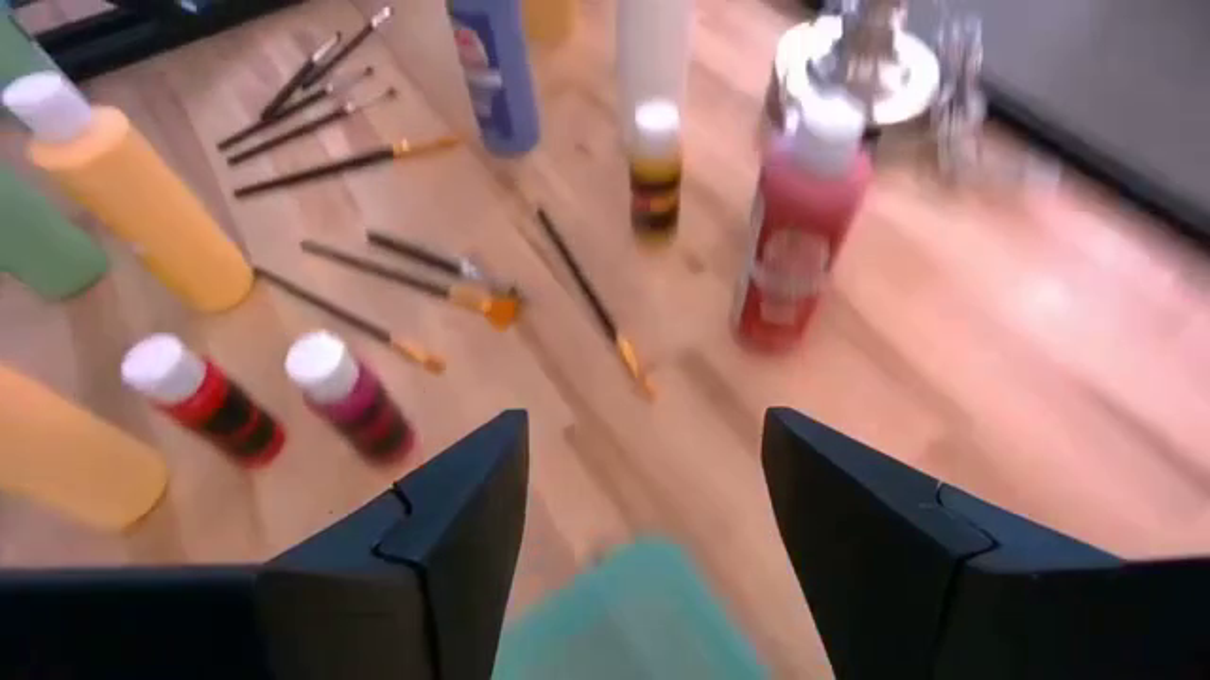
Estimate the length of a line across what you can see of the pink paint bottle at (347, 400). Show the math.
Actual span ~ 3.0 cm
Edges: (329, 419), (374, 374)
Span in pixels = sqrt((374 - 329)**2 + (419 - 374)**2) = 64 px
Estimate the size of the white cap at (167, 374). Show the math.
Actual span ~ 3.3 cm
Edges: (135, 345), (190, 395)
Span in pixels = sqrt((190 - 135)**2 + (395 - 345)**2) = 74 px
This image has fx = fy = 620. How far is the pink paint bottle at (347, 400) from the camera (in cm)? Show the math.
Depth = focal length * actual span / span in pixels = 620 * 3.0 / 64 = 29.1 cm
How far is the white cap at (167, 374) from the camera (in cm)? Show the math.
Depth = focal length * actual span / span in pixels = 620 * 3.3 / 74 = 27.6 cm
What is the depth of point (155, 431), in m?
0.377
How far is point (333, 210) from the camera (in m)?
0.471
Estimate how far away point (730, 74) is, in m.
0.532
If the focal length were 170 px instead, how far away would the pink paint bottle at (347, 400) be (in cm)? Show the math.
Depth = focal length * actual span / span in pixels = 170 * 3.0 / 64 = 8.0 cm
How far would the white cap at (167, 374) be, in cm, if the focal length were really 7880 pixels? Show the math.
Depth = focal length * actual span / span in pixels = 7880 * 3.3 / 74 = 351.4 cm
